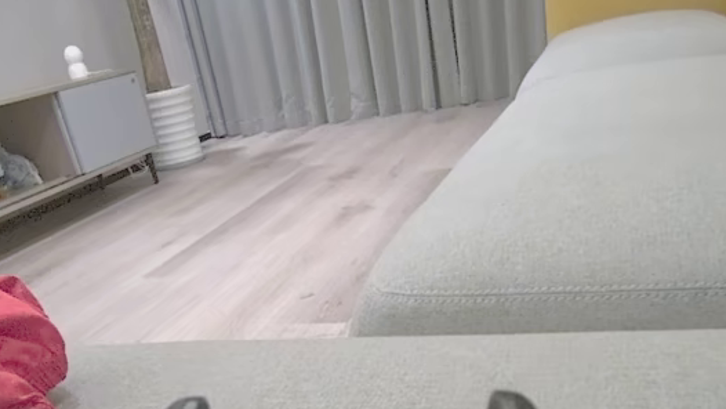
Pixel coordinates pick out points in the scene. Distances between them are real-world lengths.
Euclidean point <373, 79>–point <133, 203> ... 1.52 m.
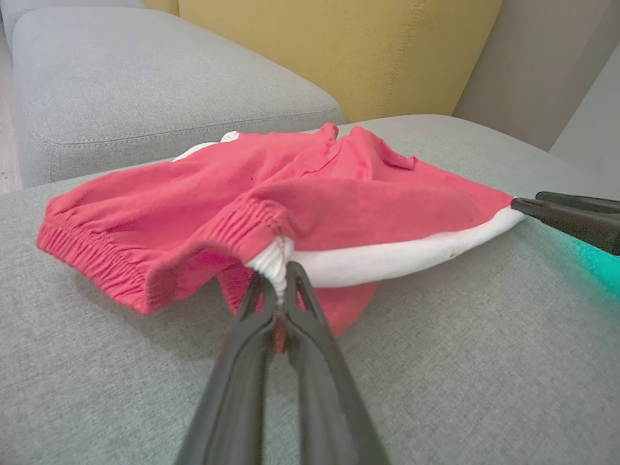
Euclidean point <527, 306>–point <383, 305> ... 0.10 m.
